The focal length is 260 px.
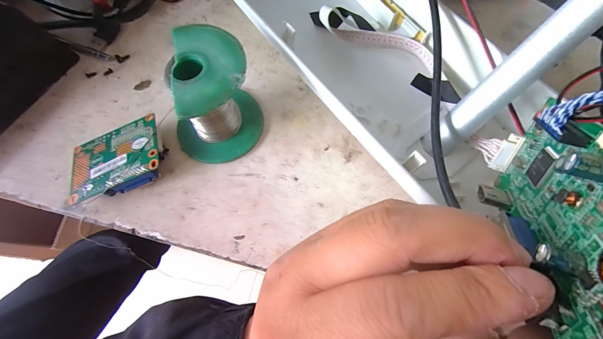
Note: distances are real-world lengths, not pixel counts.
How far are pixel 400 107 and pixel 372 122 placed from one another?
0.085 feet

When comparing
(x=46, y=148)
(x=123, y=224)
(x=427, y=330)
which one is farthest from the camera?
(x=46, y=148)

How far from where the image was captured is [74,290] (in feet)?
1.15

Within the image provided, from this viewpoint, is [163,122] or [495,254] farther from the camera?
[163,122]

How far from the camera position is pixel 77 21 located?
259 millimetres

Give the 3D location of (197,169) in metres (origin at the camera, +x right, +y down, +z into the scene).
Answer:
(-0.080, 0.000, 0.204)

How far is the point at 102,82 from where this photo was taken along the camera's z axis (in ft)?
0.77

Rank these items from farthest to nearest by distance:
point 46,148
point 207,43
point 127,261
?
point 127,261 → point 46,148 → point 207,43

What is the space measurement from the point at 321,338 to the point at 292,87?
194 millimetres

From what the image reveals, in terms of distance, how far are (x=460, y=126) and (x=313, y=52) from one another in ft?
0.37

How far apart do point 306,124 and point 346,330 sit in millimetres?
164

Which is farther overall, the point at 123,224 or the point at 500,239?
the point at 123,224

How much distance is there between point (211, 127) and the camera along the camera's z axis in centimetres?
19.5

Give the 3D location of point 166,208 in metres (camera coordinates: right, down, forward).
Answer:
(-0.099, 0.028, 0.193)

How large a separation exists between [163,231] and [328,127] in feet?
0.48

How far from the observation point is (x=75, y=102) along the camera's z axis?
22.4 centimetres

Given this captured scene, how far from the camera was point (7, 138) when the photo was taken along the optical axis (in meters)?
0.21

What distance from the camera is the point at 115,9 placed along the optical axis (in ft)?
0.82

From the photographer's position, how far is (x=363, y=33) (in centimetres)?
20.0

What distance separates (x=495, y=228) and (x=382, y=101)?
128 mm

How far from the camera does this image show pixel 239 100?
0.22 meters

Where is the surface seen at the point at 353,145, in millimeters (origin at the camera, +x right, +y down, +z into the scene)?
(41, -19, 208)

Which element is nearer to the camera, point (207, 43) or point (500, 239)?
point (500, 239)
